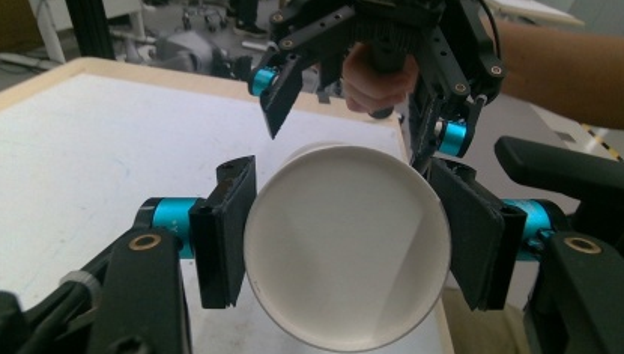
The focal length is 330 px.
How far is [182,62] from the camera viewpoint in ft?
5.80

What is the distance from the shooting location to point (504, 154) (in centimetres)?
38.4

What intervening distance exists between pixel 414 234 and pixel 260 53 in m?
2.69

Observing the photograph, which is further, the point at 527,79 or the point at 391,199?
the point at 527,79

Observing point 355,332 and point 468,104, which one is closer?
point 355,332

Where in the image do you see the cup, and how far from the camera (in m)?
(348,246), 0.088 m

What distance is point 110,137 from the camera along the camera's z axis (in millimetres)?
381

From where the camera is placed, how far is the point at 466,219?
85mm

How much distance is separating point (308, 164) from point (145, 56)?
2.41 m

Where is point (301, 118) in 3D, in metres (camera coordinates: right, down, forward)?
(-0.016, -0.087, 0.488)

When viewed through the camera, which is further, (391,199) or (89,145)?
(89,145)

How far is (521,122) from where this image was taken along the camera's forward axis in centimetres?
229.0

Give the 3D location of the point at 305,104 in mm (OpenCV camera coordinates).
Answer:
(-10, -119, 540)

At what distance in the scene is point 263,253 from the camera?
0.09m

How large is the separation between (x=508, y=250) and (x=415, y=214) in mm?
23

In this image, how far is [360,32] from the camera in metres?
0.19

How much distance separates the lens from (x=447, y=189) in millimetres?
96

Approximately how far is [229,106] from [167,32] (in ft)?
8.91
